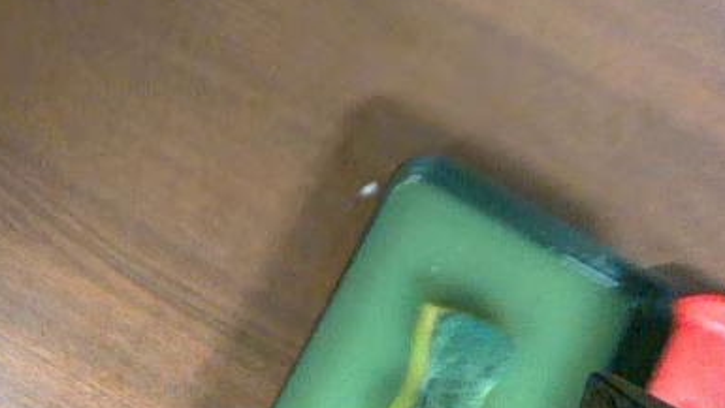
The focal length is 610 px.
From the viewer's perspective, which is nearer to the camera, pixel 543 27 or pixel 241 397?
pixel 241 397

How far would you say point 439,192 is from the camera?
400 mm

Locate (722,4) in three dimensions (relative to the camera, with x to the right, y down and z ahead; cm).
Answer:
(25.1, -14.1, 46.2)

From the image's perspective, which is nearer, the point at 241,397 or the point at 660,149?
the point at 241,397

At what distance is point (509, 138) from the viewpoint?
420mm

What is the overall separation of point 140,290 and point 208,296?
42 millimetres

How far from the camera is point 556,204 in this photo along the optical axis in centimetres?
41.9

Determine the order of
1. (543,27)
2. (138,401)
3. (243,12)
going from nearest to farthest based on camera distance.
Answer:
(138,401) → (243,12) → (543,27)

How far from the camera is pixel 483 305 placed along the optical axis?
1.304 ft

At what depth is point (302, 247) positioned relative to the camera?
0.385m

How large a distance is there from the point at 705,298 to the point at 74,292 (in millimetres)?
394

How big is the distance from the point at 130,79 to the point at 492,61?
24.1cm

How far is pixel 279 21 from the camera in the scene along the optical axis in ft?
1.321

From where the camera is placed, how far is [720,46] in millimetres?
456

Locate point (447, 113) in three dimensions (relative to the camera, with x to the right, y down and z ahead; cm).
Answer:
(5.5, -6.0, 41.4)

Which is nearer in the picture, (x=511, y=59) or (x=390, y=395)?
(x=390, y=395)

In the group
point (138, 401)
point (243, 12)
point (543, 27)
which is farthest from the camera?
point (543, 27)

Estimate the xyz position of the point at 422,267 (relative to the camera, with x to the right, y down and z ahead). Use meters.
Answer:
(0.037, 0.040, 0.393)

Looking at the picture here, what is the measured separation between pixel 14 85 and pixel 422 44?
0.270 meters

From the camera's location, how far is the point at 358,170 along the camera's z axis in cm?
39.9

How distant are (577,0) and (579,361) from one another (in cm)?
24.4

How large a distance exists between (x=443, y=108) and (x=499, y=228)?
87mm

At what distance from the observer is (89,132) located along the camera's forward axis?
0.370 metres
